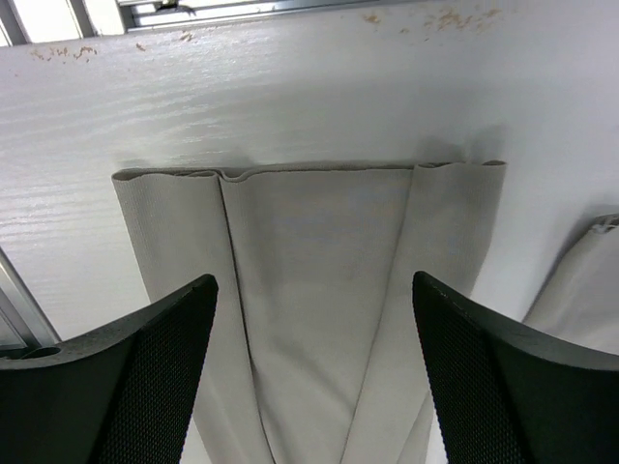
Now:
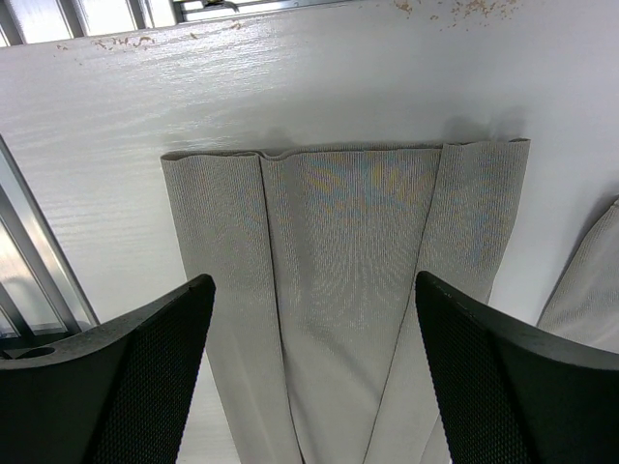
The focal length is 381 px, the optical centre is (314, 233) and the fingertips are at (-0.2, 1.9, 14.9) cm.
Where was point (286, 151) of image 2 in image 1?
[247, 171]
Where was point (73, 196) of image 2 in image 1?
[21, 214]
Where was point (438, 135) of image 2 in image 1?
[410, 156]
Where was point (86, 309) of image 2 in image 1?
[45, 326]
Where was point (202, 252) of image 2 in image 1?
[162, 271]
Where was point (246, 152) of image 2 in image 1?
[204, 171]
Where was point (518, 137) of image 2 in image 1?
[494, 159]
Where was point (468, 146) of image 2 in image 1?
[441, 168]
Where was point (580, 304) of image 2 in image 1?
[556, 325]
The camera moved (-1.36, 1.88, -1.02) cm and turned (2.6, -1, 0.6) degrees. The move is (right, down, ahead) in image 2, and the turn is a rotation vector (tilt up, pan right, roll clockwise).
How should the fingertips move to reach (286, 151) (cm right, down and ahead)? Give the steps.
Same point in image 1: (247, 171)
Lens distortion: small
Without the rotation = (247, 171) rotated by (-2.6, 1, -0.6) degrees = (254, 189)
Parallax in y = 189 - 151 = 38 px
Pixels from centre = 189 - 233 = -44 px
Depth = (focal length * move down - pixels from centre * move ahead) / parallax = (381 * 1.88 - (-44) * (-1.02)) / 38 = (716.28 - 44.88) / 38 = 671.4 / 38 = 17.7 cm
Right of the camera = (x - centre x) * depth / focal length = (286 - 314) * 17.7 / 381 = -1.3 cm
Down from the camera = (y - centre y) * depth / focal length = (151 - 233) * 17.7 / 381 = -3.8 cm
From the fingertips = (right, down, depth) - fingertips = (-1.3, -3.8, 17.7) - (-0.2, 1.9, 14.9) = (-1.1, -5.7, 2.8) cm
Between the fingers? no
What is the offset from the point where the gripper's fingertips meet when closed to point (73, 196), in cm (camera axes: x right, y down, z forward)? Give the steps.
Same point in image 1: (21, 214)
Lens distortion: small
Without the rotation = (21, 214) rotated by (-2.6, 1, -0.6) degrees = (32, 234)
Parallax in x = 32 - 73 = -41 px
Pixels from centre = 32 - 314 = -282 px
Depth = (focal length * move right - pixels from centre * move ahead) / parallax = (381 * (-1.36) - (-282) * (-1.02)) / (-41) = (-518.16 - 287.64) / (-41) = -805.8 / (-41) = 19.7 cm
Right of the camera ≈ -12.7 cm
Down from the camera ≈ -1.9 cm
From the fingertips = (right, down, depth) - fingertips = (-12.7, -1.9, 19.7) - (-0.2, 1.9, 14.9) = (-12.5, -3.8, 4.8) cm
Between the fingers? no
